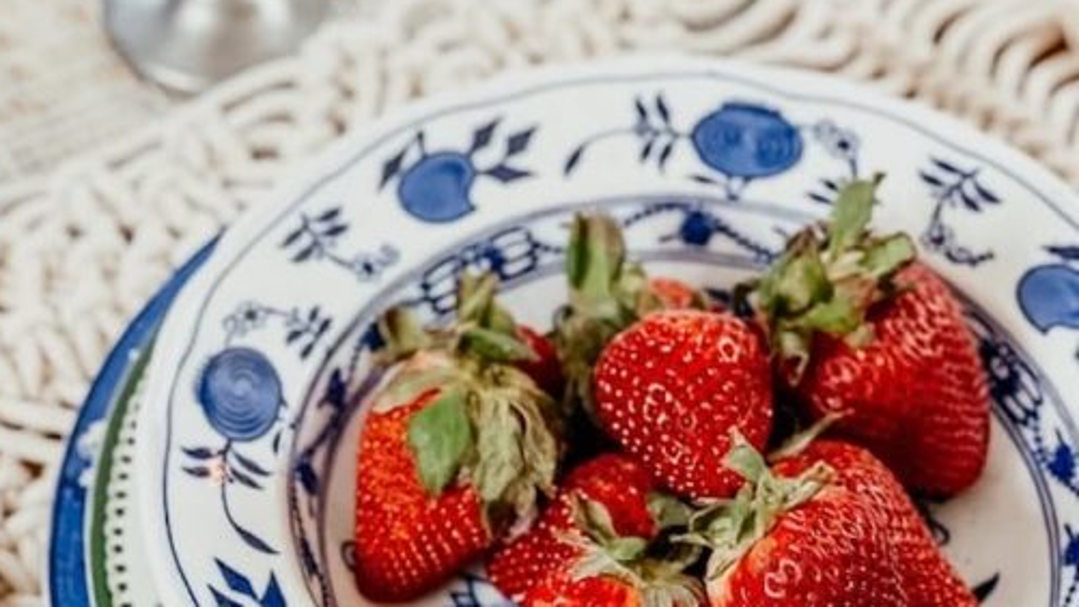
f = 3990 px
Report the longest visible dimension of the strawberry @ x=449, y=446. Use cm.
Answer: Around 6.3 cm long.
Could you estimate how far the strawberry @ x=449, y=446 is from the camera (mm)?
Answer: Depth: 739 mm.
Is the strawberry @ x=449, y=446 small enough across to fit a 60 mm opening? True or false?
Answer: true
